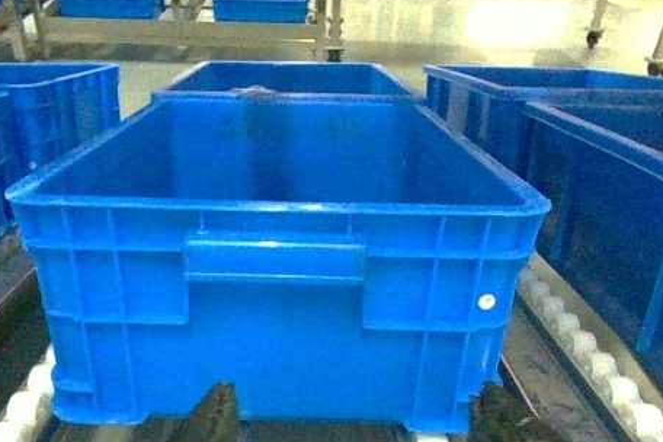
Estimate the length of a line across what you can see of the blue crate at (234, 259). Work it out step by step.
True size ≈ 29.2 cm
Opposite edges: (31, 254), (522, 267)
Size in pixels = √((522 − 31)² + (267 − 254)²) = 491 px
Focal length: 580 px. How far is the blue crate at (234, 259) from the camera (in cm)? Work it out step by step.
Depth = focal length × true size ÷ size in pixels = 580 × 29.2 ÷ 491 = 34.5 cm
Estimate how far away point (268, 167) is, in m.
0.74
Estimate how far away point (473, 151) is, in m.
0.49
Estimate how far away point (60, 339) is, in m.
0.38
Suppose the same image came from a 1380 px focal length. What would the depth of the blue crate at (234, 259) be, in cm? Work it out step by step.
Depth = focal length × true size ÷ size in pixels = 1380 × 29.2 ÷ 491 = 82.1 cm
